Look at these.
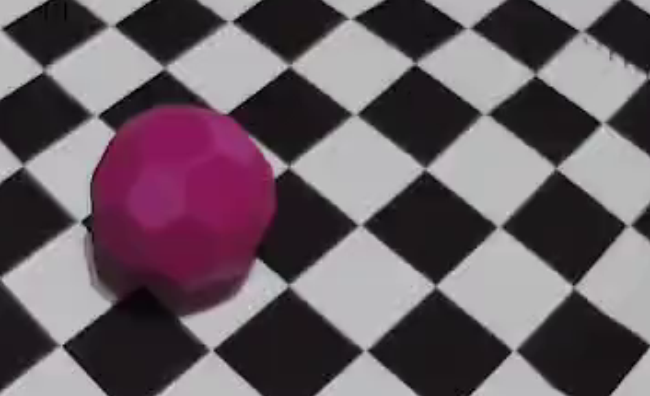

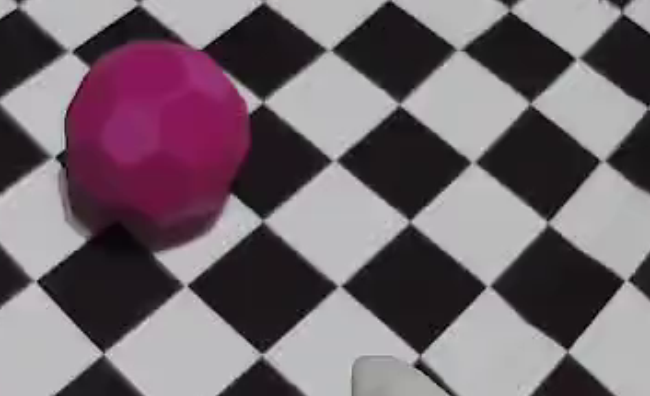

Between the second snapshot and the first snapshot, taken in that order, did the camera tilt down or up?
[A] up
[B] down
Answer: [A] up
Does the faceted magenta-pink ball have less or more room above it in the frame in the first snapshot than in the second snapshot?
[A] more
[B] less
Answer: [A] more
